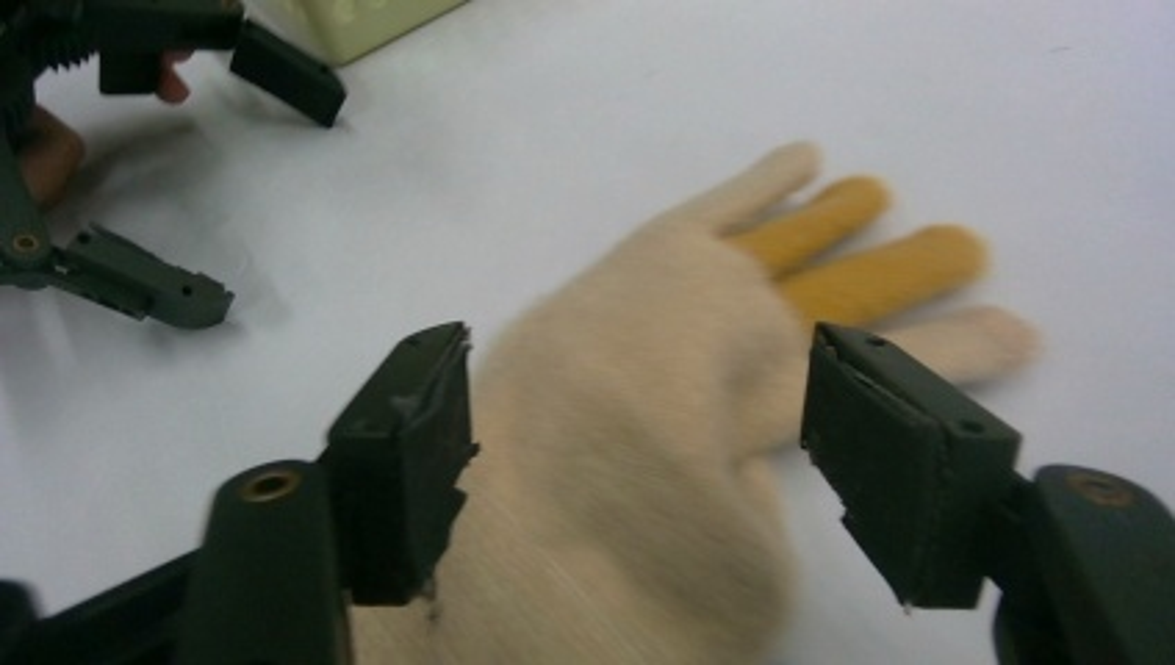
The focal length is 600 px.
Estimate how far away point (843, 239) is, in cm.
18.1
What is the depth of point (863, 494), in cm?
8.1
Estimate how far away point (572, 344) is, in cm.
15.3
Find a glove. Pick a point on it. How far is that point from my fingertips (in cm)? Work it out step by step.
Where the fingertips would meet: pixel (634, 367), depth ≈ 11.2 cm
Glove: pixel (619, 561), depth ≈ 11.0 cm
Ahead = object depth − fingertip depth = 11.0 − 11.2 = -0.2 cm
Right of the fingertips ≈ -0.3 cm
Down from the fingertips ≈ 3.5 cm
Distance = √(ahead² + right² + down²) = √((-0.2)² + (-0.3)² + 3.5²) = 3.5 cm
